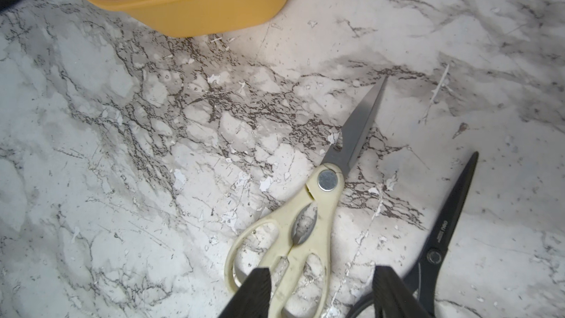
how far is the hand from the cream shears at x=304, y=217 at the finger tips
3.5 inches
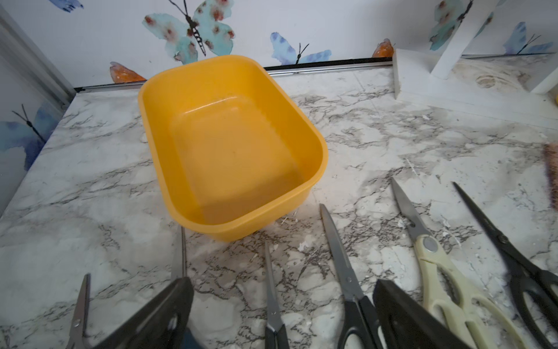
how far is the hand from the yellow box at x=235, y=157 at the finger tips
8.2 inches
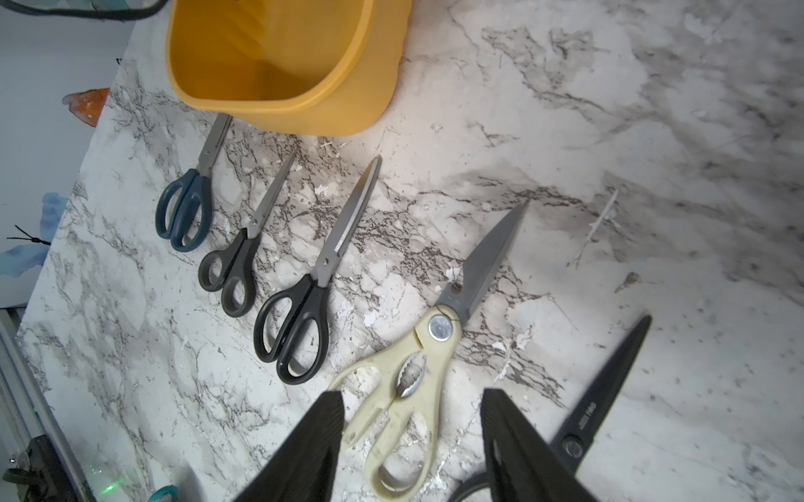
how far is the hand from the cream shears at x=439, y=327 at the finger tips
3.0 inches
